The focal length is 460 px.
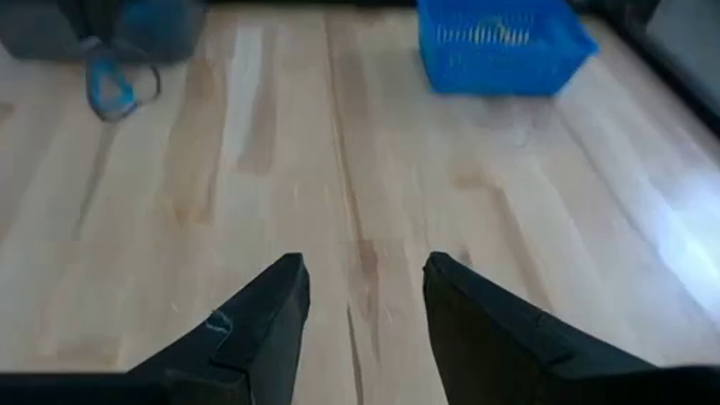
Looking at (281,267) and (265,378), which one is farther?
(281,267)

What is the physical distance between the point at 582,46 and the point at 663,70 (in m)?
0.134

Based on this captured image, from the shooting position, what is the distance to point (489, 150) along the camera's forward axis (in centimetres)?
40.2

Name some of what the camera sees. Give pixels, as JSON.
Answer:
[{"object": "band", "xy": [120, 81]}, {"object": "blue basket", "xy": [502, 36]}]

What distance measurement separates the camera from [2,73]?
1.316ft

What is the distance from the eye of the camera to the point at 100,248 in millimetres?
290

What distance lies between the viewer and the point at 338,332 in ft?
0.896

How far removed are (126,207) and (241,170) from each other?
87mm

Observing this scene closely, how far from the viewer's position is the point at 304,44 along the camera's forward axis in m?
0.489

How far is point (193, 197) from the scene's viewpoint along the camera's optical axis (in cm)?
32.9

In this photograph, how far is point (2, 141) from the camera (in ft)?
1.124

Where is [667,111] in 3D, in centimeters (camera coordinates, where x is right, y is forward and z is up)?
(30.1, 47.2, 8.9)

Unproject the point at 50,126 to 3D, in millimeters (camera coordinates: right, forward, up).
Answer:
(-254, 362, 63)

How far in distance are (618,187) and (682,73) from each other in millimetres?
204

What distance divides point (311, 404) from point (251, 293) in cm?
18.6

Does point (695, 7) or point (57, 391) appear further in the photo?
point (695, 7)

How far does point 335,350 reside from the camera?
0.870 ft

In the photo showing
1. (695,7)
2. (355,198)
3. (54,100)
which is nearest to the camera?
(355,198)
